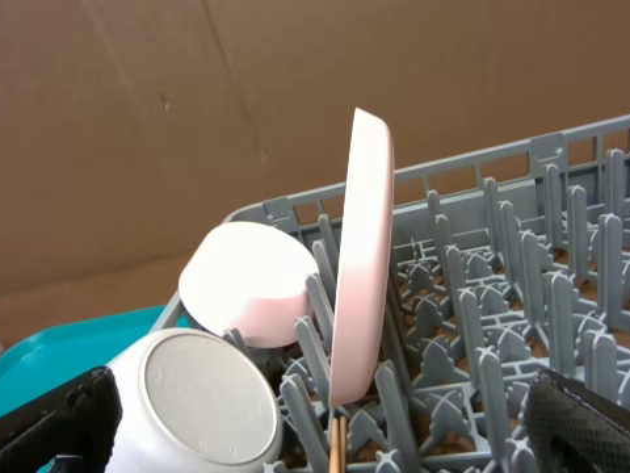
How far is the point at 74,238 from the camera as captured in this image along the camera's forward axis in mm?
712

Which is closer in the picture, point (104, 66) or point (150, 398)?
point (150, 398)

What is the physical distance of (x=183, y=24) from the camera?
53.3 cm

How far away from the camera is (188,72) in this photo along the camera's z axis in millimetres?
560

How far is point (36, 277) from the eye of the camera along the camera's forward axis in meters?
0.764

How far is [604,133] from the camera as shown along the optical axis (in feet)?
1.302

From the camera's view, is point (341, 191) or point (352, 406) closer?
point (352, 406)

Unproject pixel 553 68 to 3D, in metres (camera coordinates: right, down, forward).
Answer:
(0.294, -0.206, 0.516)

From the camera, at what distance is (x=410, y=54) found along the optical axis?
52.4 cm

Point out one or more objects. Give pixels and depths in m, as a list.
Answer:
- plate (366, 250): 0.190 m

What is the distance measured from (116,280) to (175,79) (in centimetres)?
33.5

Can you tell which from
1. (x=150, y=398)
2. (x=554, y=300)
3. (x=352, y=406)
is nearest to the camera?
(x=150, y=398)

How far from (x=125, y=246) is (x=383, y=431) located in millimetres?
566

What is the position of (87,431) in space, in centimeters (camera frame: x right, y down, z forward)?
(-4.5, 3.8, 8.4)

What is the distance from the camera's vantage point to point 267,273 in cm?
34.1

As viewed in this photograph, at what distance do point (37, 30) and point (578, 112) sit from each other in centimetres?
70.8

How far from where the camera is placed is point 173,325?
0.321m

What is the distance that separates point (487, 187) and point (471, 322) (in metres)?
0.177
